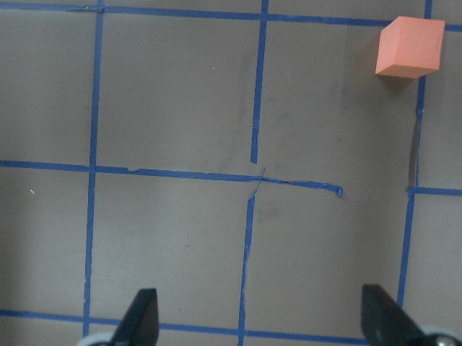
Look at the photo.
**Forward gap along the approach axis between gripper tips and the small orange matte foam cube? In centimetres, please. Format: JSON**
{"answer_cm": 29.2}

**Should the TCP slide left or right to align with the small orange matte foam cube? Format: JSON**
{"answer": "right"}

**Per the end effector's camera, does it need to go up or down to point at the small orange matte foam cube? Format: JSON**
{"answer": "up"}

